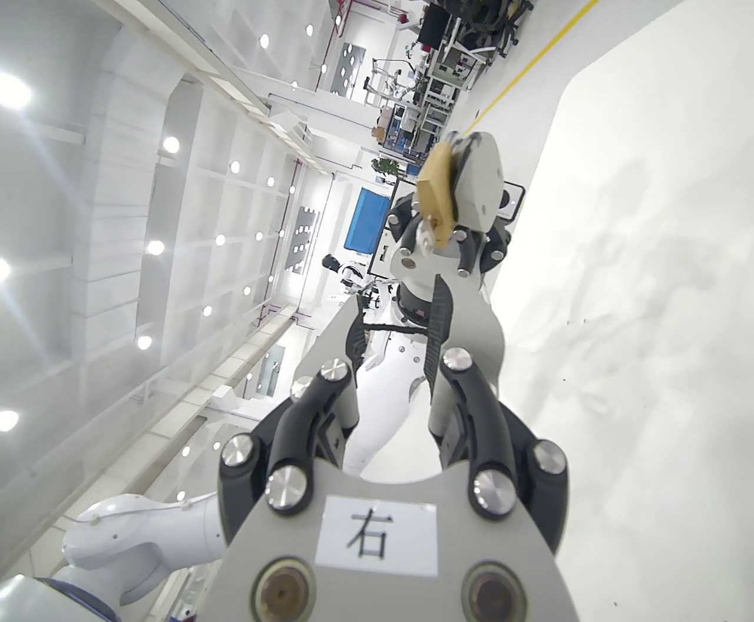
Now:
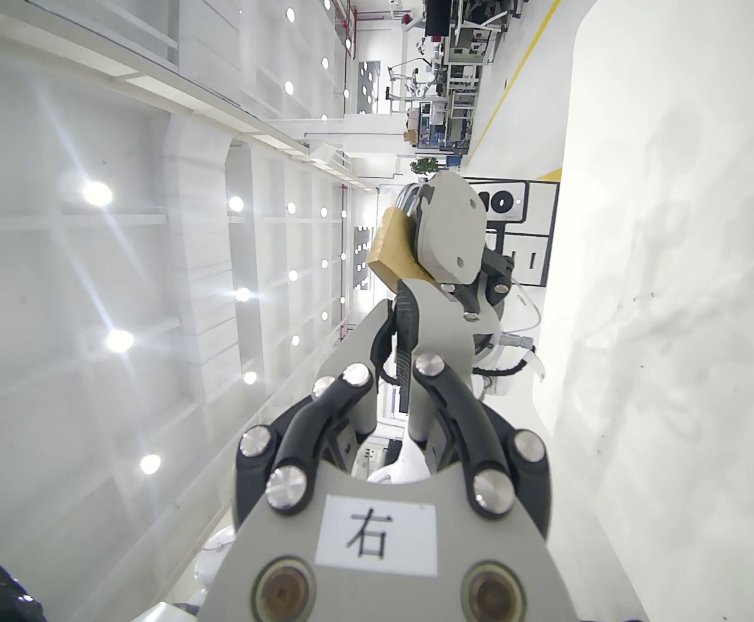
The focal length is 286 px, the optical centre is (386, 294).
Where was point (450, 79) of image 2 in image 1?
[428, 91]
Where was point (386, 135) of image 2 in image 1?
[355, 124]
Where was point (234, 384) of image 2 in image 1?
[123, 347]
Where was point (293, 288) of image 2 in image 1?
[216, 253]
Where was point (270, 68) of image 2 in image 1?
[249, 12]
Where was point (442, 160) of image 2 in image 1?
[402, 166]
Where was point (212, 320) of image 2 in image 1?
[113, 268]
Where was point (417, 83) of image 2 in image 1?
[397, 85]
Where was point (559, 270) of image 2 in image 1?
[502, 280]
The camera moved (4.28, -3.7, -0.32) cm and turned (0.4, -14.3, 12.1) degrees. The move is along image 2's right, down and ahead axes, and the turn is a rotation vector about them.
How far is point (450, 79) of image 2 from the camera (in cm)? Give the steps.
Same point in image 1: (428, 91)
Lens distortion: small
With the camera's turn undone = (428, 91) rotated by (-0.4, 14.3, -12.1) degrees = (457, 72)
Shift in x = 457 - 450 = 7 px, too small to triangulate
Estimated depth ≈ 445.2 cm
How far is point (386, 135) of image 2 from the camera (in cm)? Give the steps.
Same point in image 1: (355, 124)
Lens distortion: small
With the camera's turn undone = (355, 124) rotated by (-0.4, 14.3, -12.1) degrees = (392, 131)
Shift in x = 392 - 386 = 6 px, too small to triangulate
Estimated depth ≈ 495.4 cm
